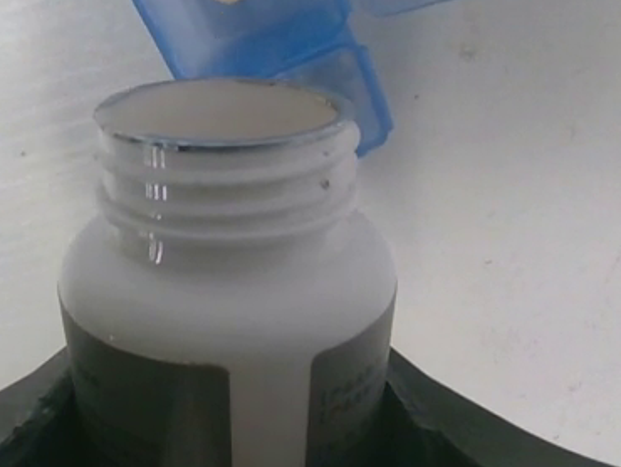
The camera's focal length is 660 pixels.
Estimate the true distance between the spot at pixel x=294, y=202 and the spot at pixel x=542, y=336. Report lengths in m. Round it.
0.17 m
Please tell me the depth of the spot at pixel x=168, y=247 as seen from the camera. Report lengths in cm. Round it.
8 cm
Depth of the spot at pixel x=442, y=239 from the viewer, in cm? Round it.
20 cm
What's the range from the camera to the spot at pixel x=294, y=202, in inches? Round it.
3 in
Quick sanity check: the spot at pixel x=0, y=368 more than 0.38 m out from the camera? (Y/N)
N
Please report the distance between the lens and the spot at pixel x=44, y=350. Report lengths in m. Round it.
0.21 m
